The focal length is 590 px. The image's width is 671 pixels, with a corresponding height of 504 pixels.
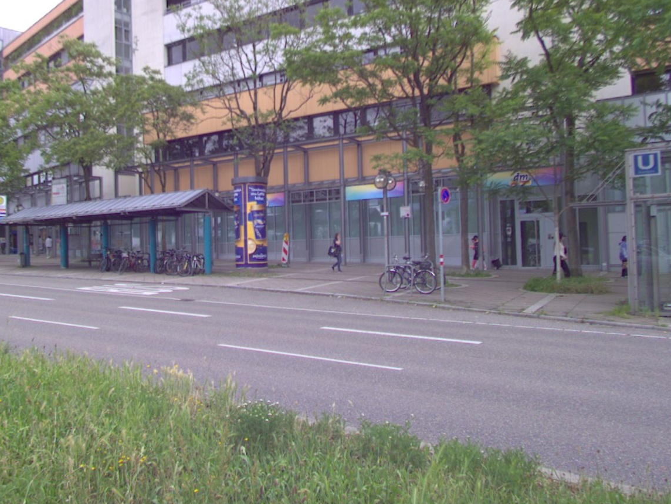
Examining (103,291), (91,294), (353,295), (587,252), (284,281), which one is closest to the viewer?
(353,295)

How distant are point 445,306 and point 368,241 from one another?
16806mm

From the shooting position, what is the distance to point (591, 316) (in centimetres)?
1362

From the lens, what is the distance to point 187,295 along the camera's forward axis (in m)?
19.0

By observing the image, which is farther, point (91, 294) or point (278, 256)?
point (278, 256)

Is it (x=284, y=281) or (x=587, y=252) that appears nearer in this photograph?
(x=284, y=281)

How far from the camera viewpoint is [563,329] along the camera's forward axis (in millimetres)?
12307

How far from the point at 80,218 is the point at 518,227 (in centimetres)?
2079

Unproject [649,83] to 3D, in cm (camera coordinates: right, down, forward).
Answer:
(1572, -837, 3204)

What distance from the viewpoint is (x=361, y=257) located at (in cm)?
3196

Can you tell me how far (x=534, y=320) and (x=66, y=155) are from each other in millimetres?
25771

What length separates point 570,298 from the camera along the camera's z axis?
56.2ft

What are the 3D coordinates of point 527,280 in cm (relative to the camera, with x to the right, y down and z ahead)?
(695, 99, 2290)

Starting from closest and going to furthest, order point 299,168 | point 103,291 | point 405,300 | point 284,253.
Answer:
point 405,300 < point 103,291 < point 284,253 < point 299,168

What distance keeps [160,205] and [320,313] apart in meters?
12.9

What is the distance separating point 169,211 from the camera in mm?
28111

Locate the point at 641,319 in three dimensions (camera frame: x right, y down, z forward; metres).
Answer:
(6.10, 1.31, 12.96)

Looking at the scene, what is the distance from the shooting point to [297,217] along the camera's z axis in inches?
1344

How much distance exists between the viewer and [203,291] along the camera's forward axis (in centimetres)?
2051

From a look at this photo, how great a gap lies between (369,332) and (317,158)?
2325 centimetres

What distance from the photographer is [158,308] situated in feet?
49.2

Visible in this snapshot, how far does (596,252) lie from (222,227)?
68.1 feet

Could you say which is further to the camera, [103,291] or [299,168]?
[299,168]
